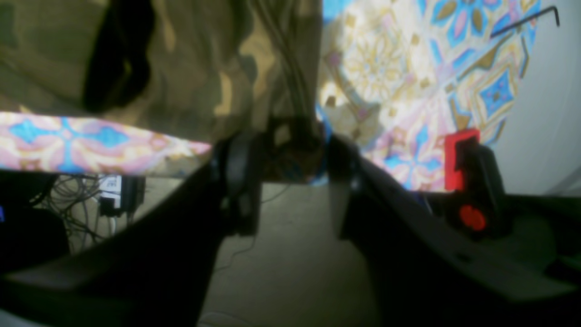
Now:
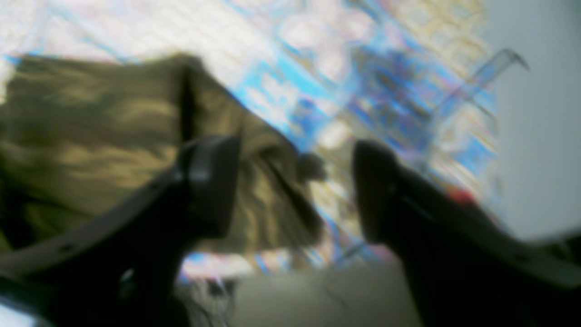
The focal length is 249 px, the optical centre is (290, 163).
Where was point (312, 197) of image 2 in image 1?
[319, 96]
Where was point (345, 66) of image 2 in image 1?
out of view
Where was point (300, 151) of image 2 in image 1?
[323, 21]
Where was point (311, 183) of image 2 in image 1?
[324, 76]
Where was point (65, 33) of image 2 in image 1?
out of view
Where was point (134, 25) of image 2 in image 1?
out of view
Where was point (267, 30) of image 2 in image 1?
out of view
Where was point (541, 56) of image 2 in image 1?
out of view
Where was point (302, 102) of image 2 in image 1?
out of view
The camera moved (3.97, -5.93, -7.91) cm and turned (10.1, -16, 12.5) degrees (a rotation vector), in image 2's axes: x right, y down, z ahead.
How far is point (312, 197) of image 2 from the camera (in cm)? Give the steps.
Same point in image 1: (319, 96)
Lens distortion: small
Corrected for the turn = (319, 96) rotated by (-10.1, 16, -12.5) degrees = (380, 126)
Disparity in y = 126 - 197 = -71 px
Pixels from centre = 126 - 163 = -37 px
Depth = (focal length * move down - pixels from centre * move ahead) / disparity = (249 * (-5.93) - (-37) * (-7.91)) / (-71) = (-1476.57 - 292.67) / (-71) = -1769.24 / (-71) = 24.9 cm
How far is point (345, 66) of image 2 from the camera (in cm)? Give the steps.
Same point in image 1: out of view, so can't triangulate
Estimated depth ≈ 23.5 cm
